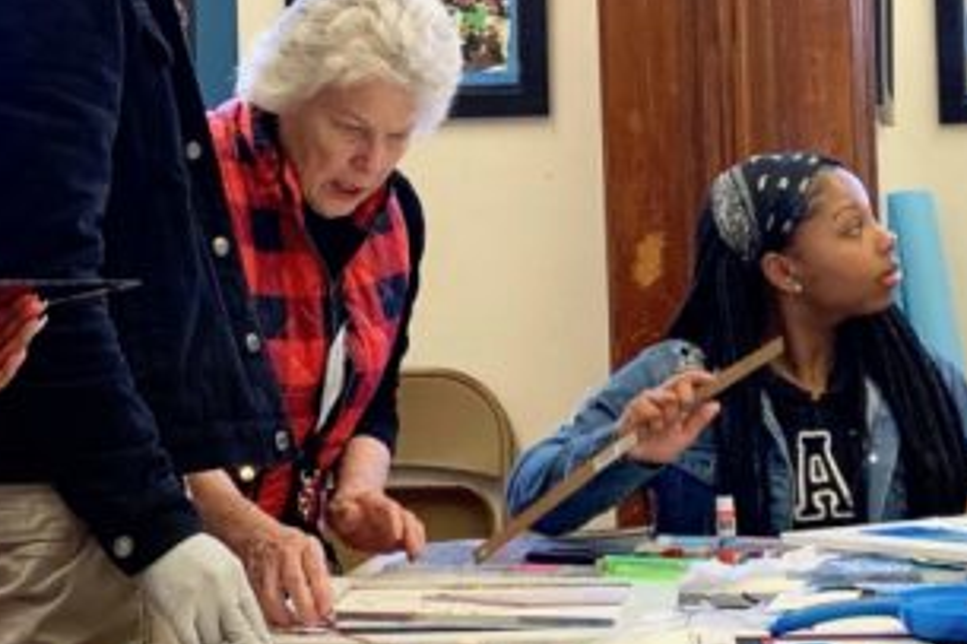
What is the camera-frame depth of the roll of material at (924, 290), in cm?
285.4
